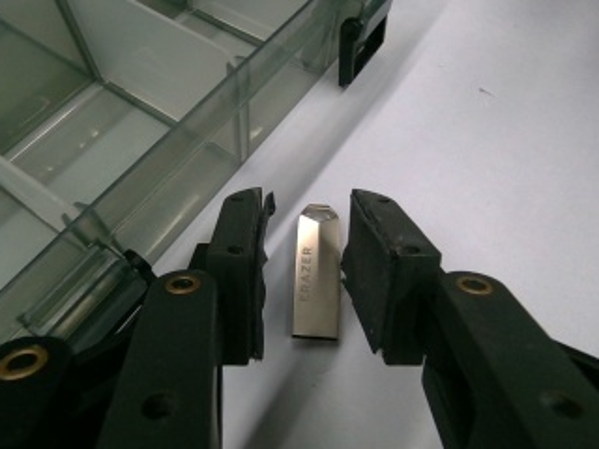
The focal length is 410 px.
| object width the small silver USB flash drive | 1.2 cm. |
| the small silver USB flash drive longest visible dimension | 3.7 cm. |
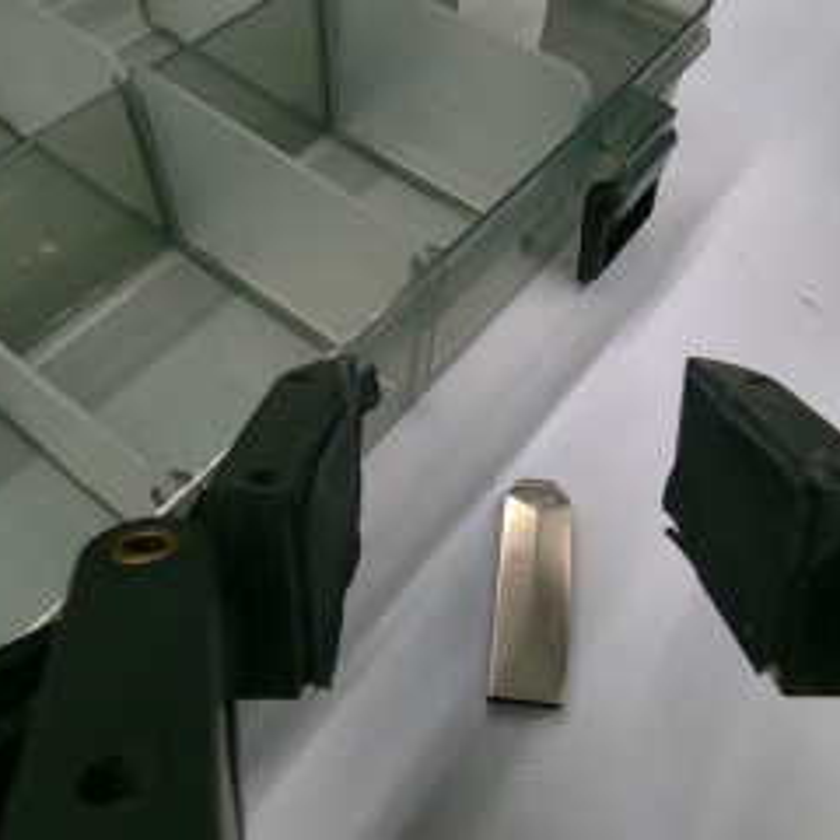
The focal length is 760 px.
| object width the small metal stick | 1.2 cm. |
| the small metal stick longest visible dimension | 3.7 cm. |
